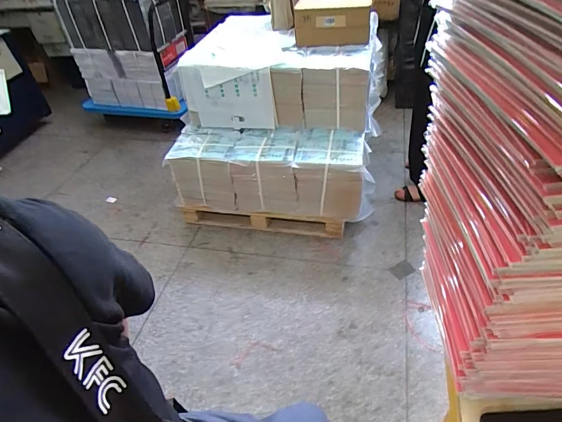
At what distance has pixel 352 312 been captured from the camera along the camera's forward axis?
1496 millimetres

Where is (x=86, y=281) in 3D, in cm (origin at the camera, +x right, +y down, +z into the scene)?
(-11.2, 4.1, 22.1)

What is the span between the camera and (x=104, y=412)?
0.21 metres

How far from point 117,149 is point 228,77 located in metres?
1.41

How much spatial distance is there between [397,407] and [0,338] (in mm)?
1302

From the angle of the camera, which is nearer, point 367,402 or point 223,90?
point 367,402

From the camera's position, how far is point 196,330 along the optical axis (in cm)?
152.1

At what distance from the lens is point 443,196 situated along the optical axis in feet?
1.62

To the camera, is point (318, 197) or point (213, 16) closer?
point (318, 197)

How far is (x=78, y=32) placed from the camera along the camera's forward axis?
2424 mm

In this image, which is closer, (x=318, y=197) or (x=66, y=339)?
(x=66, y=339)

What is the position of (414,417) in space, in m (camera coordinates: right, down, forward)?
(0.431, 0.662, 1.201)

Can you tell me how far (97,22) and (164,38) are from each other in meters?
0.39

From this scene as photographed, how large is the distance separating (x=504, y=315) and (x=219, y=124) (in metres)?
1.57

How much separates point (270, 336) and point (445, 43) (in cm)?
127.7

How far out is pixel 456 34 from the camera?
0.36 meters

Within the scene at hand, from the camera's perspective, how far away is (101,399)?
0.21 m

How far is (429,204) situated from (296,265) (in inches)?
46.72

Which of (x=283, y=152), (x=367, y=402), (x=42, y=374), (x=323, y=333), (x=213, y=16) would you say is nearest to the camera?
(x=42, y=374)

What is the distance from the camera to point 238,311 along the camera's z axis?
5.069 feet

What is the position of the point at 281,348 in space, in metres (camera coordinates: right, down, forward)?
(0.002, 0.514, 1.406)

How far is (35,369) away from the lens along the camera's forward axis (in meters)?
0.19

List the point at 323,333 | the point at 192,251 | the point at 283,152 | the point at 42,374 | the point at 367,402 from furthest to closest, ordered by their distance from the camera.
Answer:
the point at 192,251
the point at 283,152
the point at 323,333
the point at 367,402
the point at 42,374
